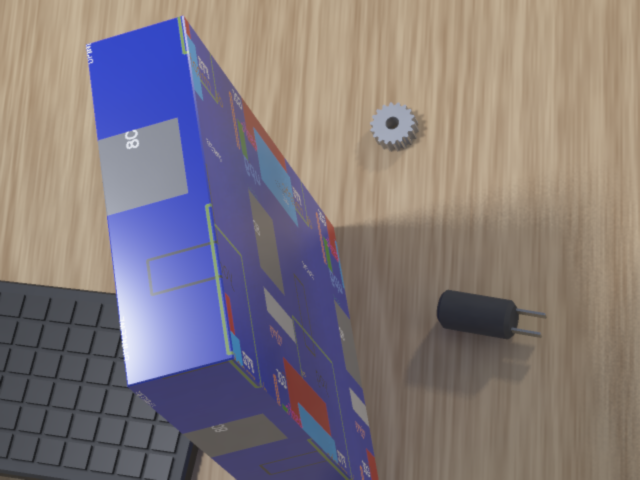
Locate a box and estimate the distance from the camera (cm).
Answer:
(223,268), 95.9 cm

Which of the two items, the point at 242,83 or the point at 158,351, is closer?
the point at 158,351

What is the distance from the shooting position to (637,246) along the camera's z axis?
120.7 centimetres

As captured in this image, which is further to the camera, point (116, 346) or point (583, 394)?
point (116, 346)

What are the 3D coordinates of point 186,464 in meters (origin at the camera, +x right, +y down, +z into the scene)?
(-0.084, 0.141, 1.222)

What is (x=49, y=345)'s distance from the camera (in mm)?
1278

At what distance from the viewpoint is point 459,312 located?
1.195 m

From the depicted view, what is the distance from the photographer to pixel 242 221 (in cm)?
102.5

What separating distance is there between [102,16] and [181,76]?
1.319 ft

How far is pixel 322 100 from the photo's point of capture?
1311 millimetres

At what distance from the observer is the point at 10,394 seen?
127.2 centimetres

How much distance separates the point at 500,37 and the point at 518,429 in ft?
0.891

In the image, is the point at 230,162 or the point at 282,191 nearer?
the point at 230,162

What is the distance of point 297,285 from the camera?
1.115m

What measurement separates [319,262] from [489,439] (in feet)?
0.491

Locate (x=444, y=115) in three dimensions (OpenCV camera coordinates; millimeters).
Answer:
(82, -82, 1280)

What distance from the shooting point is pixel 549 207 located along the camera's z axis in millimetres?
1234

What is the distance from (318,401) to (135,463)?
18.8 centimetres
